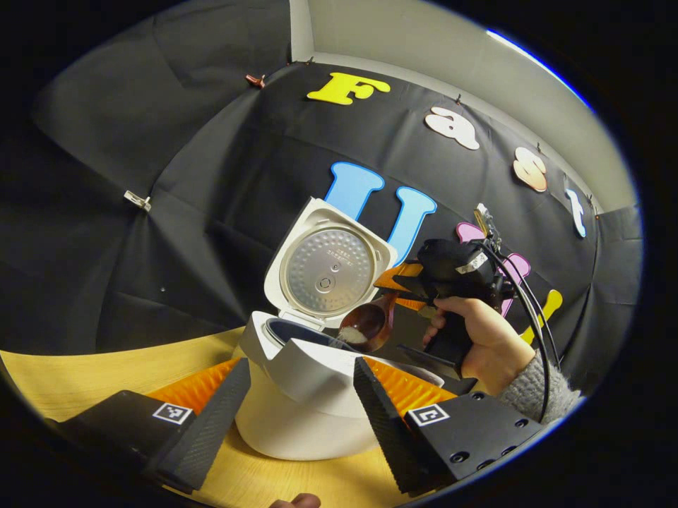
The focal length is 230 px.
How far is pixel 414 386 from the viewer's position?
0.315 ft

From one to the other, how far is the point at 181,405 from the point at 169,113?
29.83 inches

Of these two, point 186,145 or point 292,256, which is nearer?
point 292,256

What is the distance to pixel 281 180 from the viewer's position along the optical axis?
0.652 metres

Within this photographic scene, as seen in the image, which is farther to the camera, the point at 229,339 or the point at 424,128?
the point at 424,128

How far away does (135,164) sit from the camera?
1.214ft

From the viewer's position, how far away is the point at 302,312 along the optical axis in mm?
443

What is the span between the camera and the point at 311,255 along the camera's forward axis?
1.420 feet

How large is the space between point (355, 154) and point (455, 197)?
1.175 ft

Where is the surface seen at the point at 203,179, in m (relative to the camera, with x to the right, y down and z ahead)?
(-0.421, -0.278, 0.590)

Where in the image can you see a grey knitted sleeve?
(534, 391)

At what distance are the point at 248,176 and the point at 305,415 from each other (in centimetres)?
71.7

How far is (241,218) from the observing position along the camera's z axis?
63.4cm

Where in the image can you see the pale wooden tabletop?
(86, 367)

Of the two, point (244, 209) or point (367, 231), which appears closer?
point (367, 231)

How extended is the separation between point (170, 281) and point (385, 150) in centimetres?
84.7

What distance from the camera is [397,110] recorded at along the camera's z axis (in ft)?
2.321

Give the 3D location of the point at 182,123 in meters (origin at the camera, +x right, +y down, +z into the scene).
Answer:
(-0.455, -0.469, 0.456)

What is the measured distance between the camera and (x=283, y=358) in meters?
0.168
